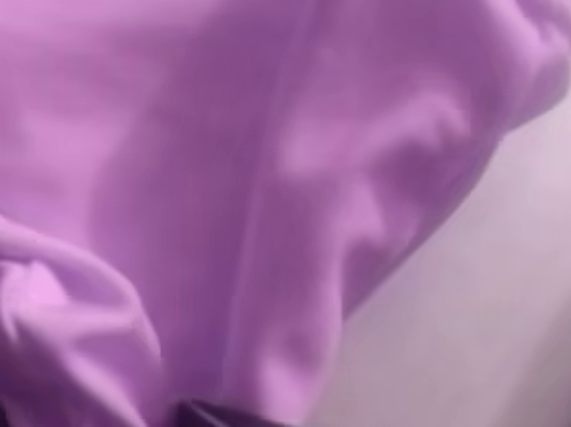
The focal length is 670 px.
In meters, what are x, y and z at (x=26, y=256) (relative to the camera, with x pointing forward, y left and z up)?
(0.106, 0.043, -0.007)

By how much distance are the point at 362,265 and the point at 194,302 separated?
0.032 meters

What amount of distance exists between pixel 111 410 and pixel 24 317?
2.1cm

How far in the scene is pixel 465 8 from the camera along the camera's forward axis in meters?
0.128

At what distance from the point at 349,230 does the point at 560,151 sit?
6.0 cm

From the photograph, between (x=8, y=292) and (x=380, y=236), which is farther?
(x=380, y=236)

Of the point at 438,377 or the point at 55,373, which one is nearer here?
the point at 55,373

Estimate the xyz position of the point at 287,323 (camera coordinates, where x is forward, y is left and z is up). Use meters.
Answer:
(0.117, -0.001, -0.019)

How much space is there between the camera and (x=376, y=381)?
0.429 feet

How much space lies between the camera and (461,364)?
0.436ft

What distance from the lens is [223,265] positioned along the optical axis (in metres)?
0.123

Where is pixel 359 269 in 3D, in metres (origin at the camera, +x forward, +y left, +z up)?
(0.125, -0.014, -0.010)

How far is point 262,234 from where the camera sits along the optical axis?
0.387ft

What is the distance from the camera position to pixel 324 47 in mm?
125

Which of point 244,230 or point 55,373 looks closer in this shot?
point 55,373

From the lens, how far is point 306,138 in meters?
0.121

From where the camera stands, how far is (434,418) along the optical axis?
0.130 meters

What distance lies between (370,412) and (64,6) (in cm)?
10.2

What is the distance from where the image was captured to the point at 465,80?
0.424 ft

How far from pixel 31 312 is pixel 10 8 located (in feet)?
0.205
